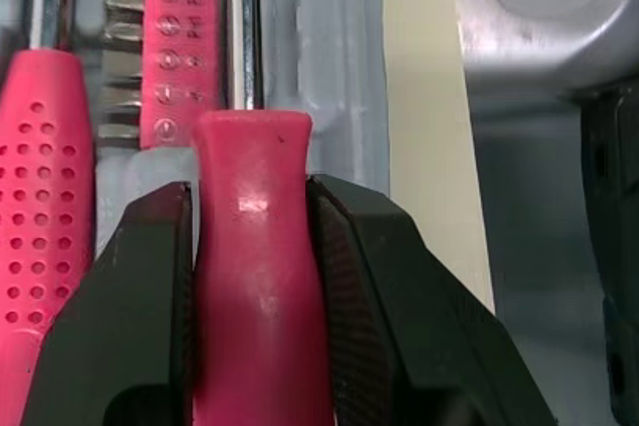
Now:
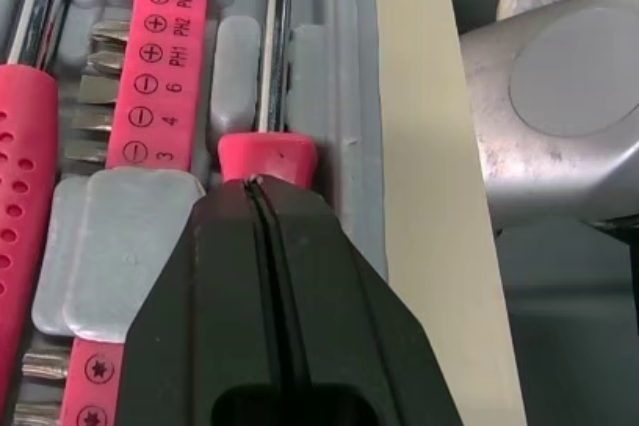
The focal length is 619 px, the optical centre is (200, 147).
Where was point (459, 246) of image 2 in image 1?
[448, 180]
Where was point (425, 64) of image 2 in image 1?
[420, 6]
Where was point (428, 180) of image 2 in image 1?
[422, 122]
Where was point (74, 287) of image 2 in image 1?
hidden
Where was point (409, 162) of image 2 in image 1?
[406, 106]
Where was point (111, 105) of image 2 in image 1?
[137, 83]
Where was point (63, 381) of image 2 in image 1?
hidden
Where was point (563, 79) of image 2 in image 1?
out of view
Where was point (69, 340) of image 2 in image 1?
hidden
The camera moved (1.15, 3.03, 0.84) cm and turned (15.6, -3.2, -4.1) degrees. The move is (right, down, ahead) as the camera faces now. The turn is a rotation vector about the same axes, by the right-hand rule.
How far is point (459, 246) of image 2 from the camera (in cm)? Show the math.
Same point in image 1: (448, 180)
Lens distortion: small
Without the rotation = (448, 180) rotated by (-15.6, 3.2, 4.1) degrees = (496, 380)
Disparity in y = 380 - 246 = 134 px
Pixels from centre = 380 - 147 = 233 px
Depth = (focal length * move down - pixels from centre * move ahead) / disparity = (619 * 3.03 - 233 * 0.84) / 134 = (1875.57 - 195.72) / 134 = 1679.85 / 134 = 12.5 cm
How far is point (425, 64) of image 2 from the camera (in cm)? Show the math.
Same point in image 1: (420, 6)
Lens distortion: small
Without the rotation = (420, 6) rotated by (-15.6, 3.2, 4.1) degrees = (458, 193)
Disparity in y = 193 - 64 = 129 px
Pixels from centre = 193 - 147 = 46 px
Depth = (focal length * move down - pixels from centre * move ahead) / disparity = (619 * 3.03 - 46 * 0.84) / 129 = (1875.57 - 38.64) / 129 = 1836.93 / 129 = 14.2 cm
